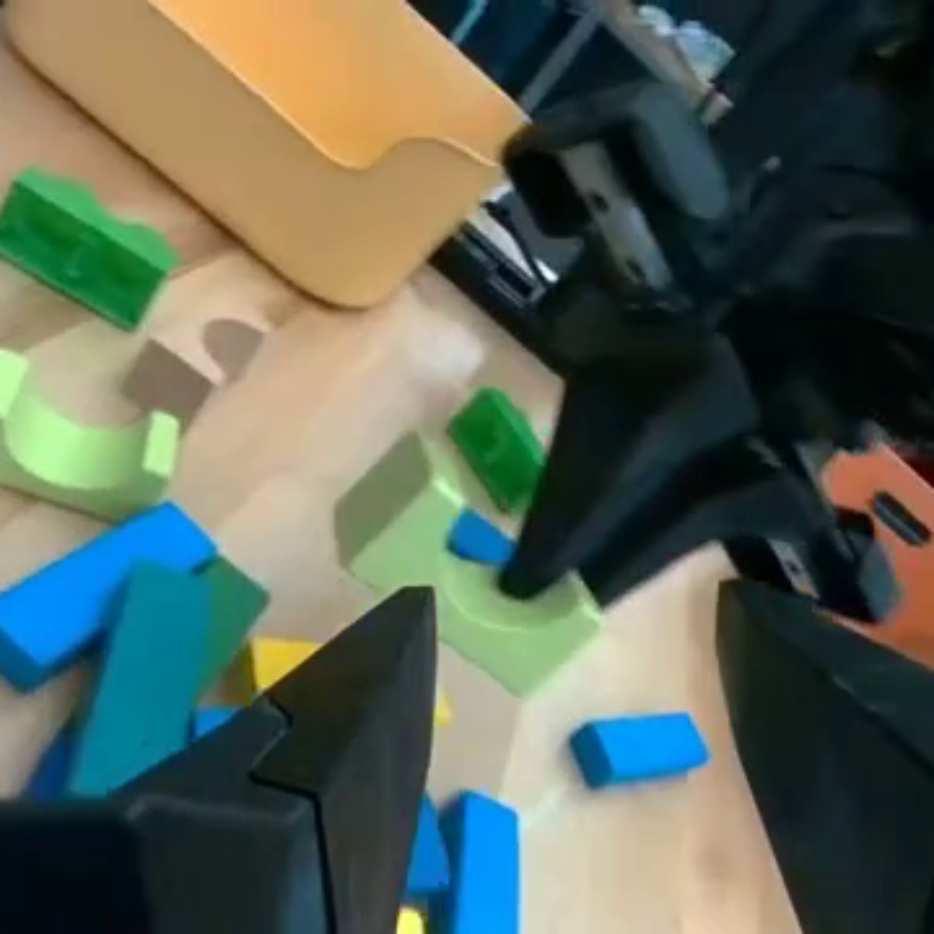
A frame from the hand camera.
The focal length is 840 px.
From the image, the width of the green block near (x=102, y=258) is estimated at 3.7 centimetres.
Measured point to point, the green block near (x=102, y=258) and the yellow-green block near (x=517, y=636) are 23.5 centimetres apart.
